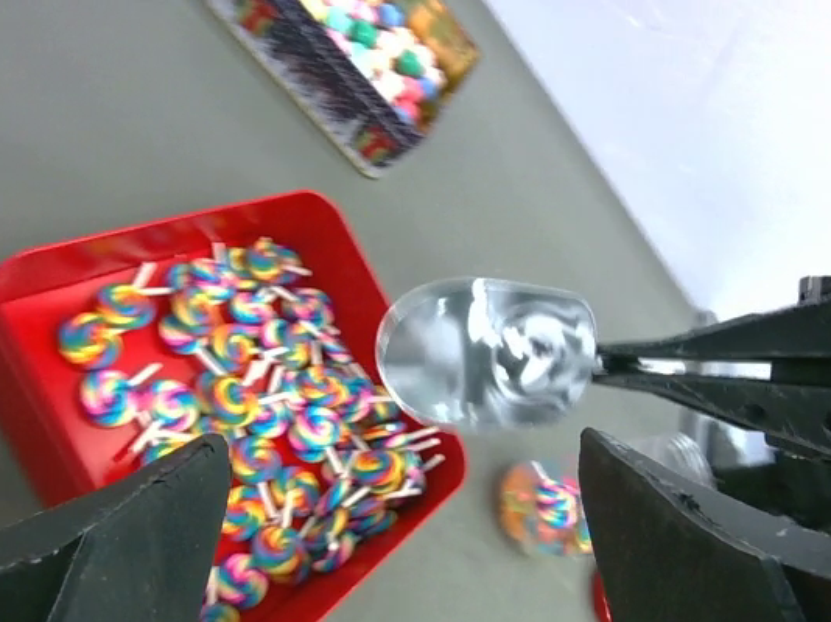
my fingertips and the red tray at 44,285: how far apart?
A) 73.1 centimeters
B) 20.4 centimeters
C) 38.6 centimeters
B

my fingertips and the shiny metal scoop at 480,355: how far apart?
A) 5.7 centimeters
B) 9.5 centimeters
B

